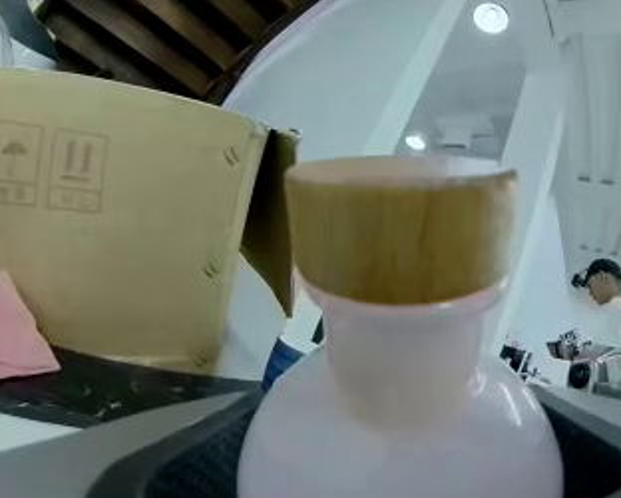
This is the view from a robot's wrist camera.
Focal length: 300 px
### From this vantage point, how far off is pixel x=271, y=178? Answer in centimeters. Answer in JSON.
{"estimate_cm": 38.0}

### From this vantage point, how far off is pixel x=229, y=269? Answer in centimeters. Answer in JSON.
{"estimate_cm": 36.0}

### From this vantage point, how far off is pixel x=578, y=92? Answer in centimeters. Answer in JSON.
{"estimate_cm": 144.6}

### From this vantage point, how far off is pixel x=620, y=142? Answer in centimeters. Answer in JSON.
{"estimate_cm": 153.3}

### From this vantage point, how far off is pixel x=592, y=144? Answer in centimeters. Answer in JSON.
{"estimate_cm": 176.4}

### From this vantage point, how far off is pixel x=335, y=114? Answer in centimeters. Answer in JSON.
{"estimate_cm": 94.8}

